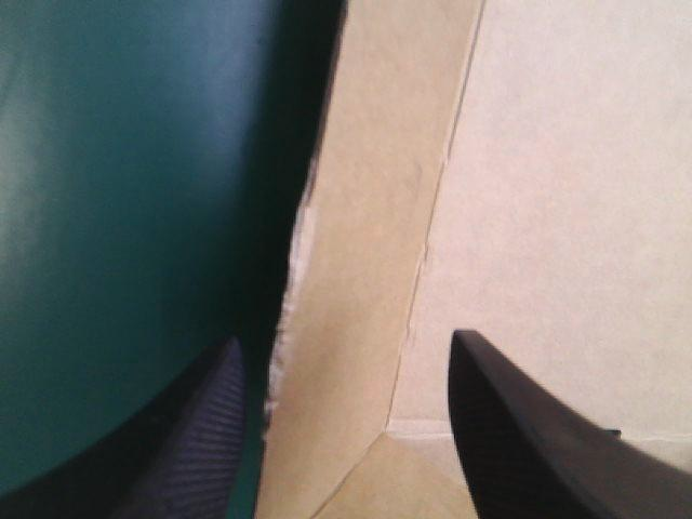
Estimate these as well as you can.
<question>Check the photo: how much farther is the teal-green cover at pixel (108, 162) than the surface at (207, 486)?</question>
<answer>about 8.4 cm</answer>
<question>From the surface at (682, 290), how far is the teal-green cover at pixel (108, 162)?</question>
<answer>about 25.8 cm</answer>
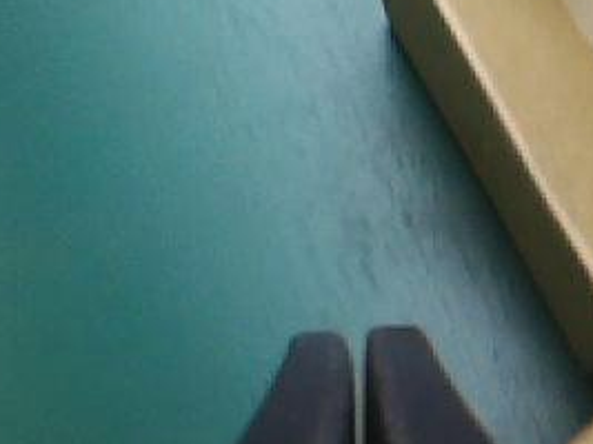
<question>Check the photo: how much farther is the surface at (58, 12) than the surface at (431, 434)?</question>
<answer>about 35.6 cm</answer>
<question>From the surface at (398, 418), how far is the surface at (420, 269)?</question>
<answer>about 30.5 cm</answer>
